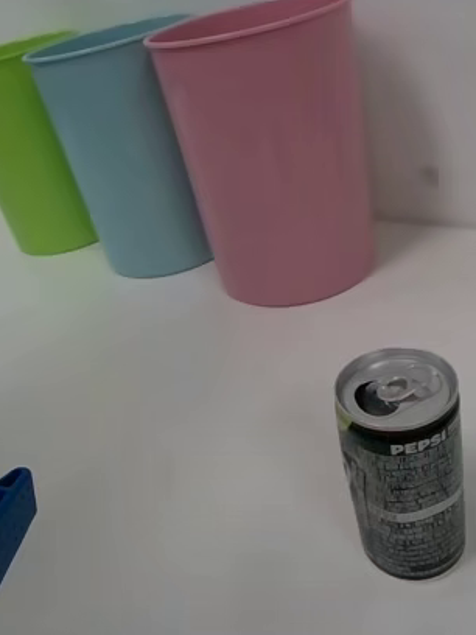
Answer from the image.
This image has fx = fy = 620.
Which is the far one, the point at column 339, row 419 or the point at column 89, row 634?
A. the point at column 339, row 419
B. the point at column 89, row 634
B
How far does the camera sit from the can at column 400, row 464?
A. 54.1 centimetres
B. 24.7 centimetres
B
Depth estimate for the point at column 380, row 105, please.
A. 55.1 centimetres
B. 86.0 centimetres
A
What is the distance between the camera and the point at column 181, row 64?
A. 42.6 centimetres
B. 63.6 centimetres
A
Work out how far the point at column 293, row 567 is from the camera's viewpoint.
A. 17.5 centimetres
B. 9.9 centimetres
C. 31.2 centimetres
D. 5.5 centimetres
C
Depth-wise, how much farther is the point at column 173, row 95 than the point at column 167, row 514?
A. 9.4 centimetres
B. 5.0 centimetres
C. 2.7 centimetres
D. 17.5 centimetres
A
Distance between the point at column 339, row 419 and the can at column 400, row 464 please
A. 3.1 centimetres
B. 1.5 centimetres
A
What's the as-the-crow-flies distance from the point at column 89, row 634 to the point at column 167, row 514?
A. 2.4 centimetres
B. 7.5 centimetres
C. 4.3 centimetres
B
